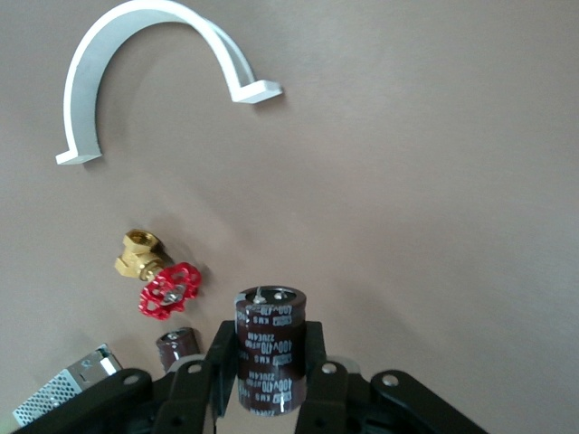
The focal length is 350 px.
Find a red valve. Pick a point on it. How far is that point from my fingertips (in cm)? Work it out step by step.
Where the fingertips would meet: pixel (270, 353), depth ~ 16.4 cm
Red valve: pixel (164, 296), depth ~ 26.1 cm
Ahead = object depth - fingertip depth = 26.1 - 16.4 = 9.7 cm
Right of the fingertips ~ -8.6 cm
Down from the fingertips ~ -0.6 cm
Total distance = sqrt(ahead**2 + right**2 + down**2) = sqrt(9.7**2 + (-8.6)**2 + (-0.6)**2) = 13.0 cm
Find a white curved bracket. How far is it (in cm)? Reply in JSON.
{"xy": [133, 15], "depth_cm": 25.3}
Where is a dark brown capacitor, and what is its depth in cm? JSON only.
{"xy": [177, 344], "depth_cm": 29.3}
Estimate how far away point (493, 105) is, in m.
0.206
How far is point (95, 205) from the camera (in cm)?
31.9
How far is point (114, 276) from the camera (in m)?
0.327
